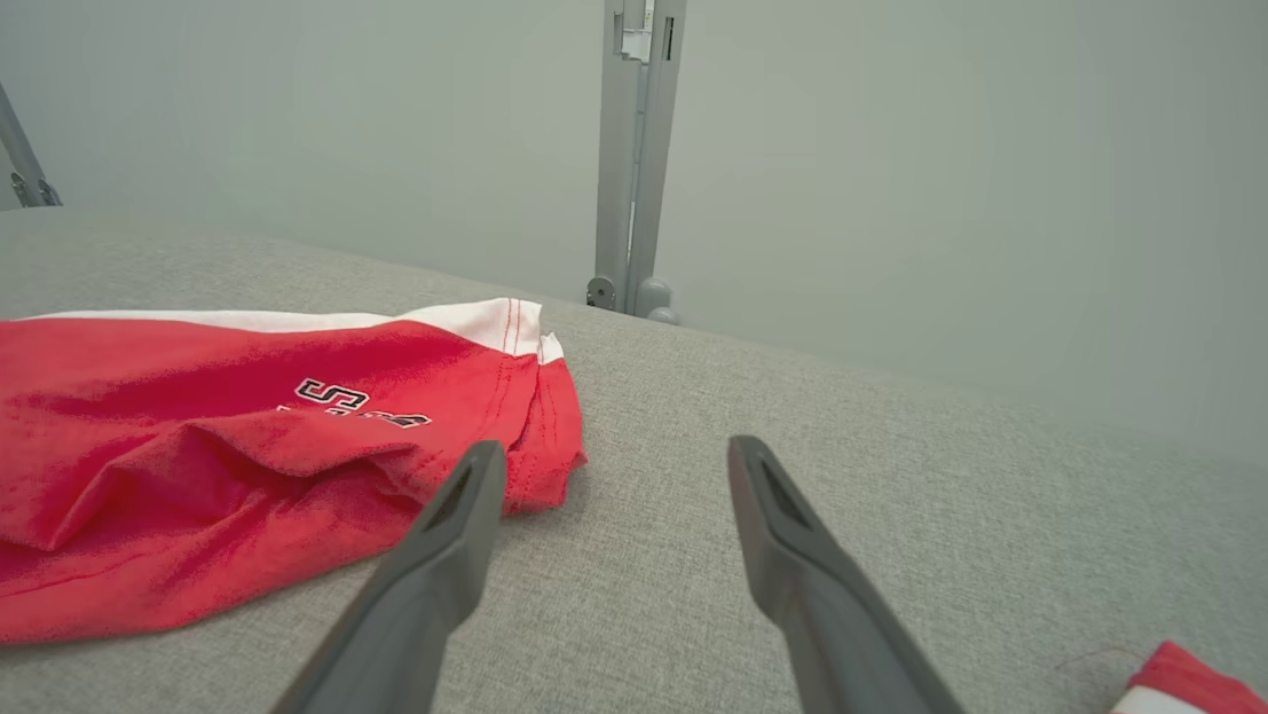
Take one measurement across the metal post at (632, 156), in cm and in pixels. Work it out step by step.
Physical size ≈ 7.2 cm
Endpoints: (599, 155), (666, 158)
Size in pixels = √((666 - 599)² + (158 - 155)²) = 67 px
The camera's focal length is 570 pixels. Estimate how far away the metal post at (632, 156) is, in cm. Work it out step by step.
Depth = focal length × physical size / size in pixels = 570 × 7.2 / 67 = 61.3 cm
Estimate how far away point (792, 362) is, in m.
0.340
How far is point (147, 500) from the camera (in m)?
0.176
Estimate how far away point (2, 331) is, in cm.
21.5
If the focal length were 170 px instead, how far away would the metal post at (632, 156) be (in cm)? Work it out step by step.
Depth = focal length × physical size / size in pixels = 170 × 7.2 / 67 = 18.3 cm
